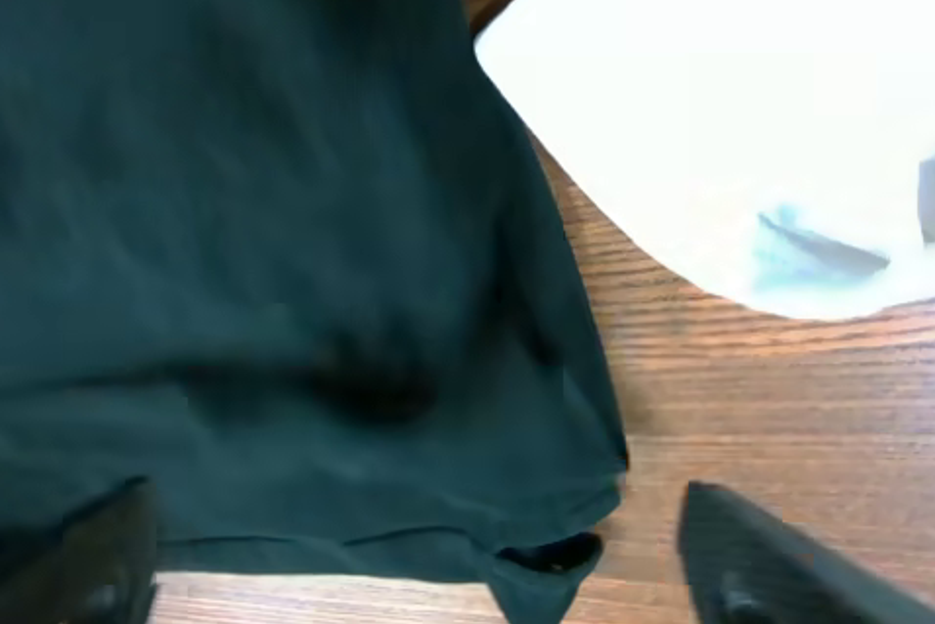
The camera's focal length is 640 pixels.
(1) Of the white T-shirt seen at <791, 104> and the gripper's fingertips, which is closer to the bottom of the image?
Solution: The gripper's fingertips
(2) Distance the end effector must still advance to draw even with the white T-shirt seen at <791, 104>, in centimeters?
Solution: Approx. 5.9 centimeters
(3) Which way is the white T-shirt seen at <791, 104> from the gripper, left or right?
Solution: Right
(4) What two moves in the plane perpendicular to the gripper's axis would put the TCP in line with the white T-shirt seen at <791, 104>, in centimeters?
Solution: Right 7.2 centimeters and up 5.0 centimeters
